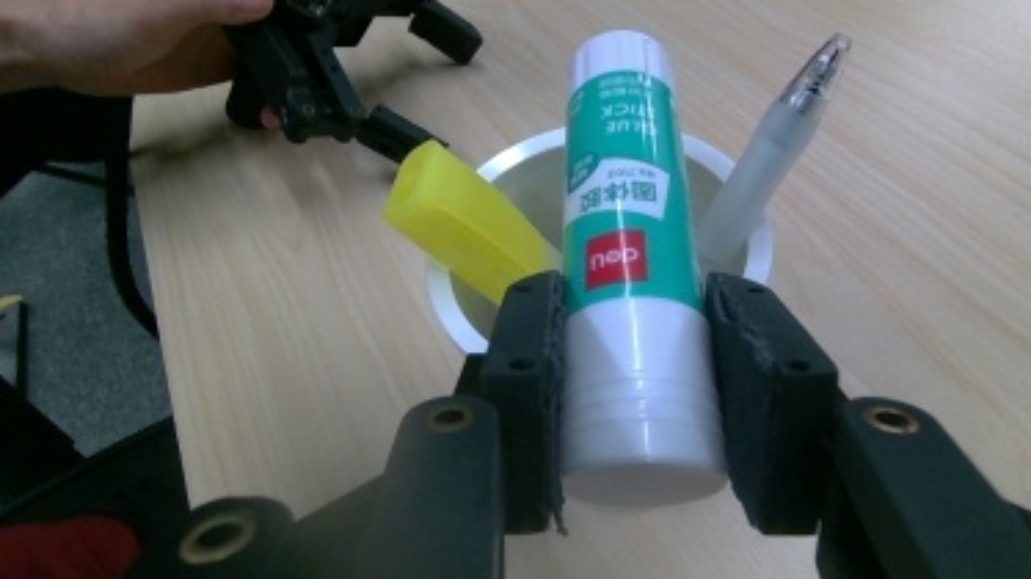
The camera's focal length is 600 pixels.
Which direction, right or left, would you tug the translucent pen seen at [770, 150] to get it farther from the middle of the image? right
If the photo were flipped horizontally, which side would the translucent pen seen at [770, 150] be on, right or left? left
